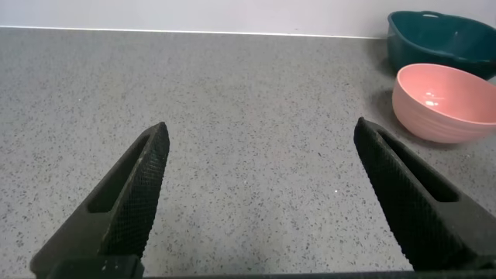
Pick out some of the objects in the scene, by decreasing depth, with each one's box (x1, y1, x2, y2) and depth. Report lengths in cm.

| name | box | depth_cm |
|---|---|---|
| teal plastic basket | [388, 11, 496, 79] | 53.5 |
| pink bowl | [392, 64, 496, 143] | 40.6 |

